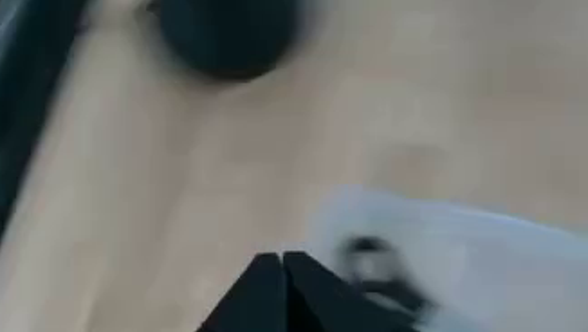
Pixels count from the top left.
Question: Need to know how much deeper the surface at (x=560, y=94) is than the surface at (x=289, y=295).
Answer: 34.7 cm

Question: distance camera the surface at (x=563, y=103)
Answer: 43.3 cm

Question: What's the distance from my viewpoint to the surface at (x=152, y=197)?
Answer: 47.9 cm

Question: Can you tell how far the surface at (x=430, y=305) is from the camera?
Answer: 40.4 cm

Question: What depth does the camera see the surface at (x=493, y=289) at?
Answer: 40.0 cm

